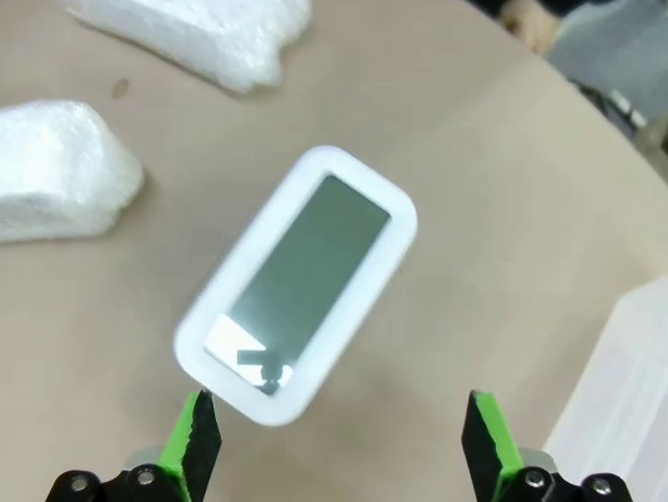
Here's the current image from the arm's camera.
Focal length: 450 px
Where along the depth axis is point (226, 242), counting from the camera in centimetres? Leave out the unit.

25.6

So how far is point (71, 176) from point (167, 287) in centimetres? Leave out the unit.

8.9

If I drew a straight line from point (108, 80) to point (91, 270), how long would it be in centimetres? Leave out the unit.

13.2

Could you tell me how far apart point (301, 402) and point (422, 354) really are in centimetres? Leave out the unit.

9.1

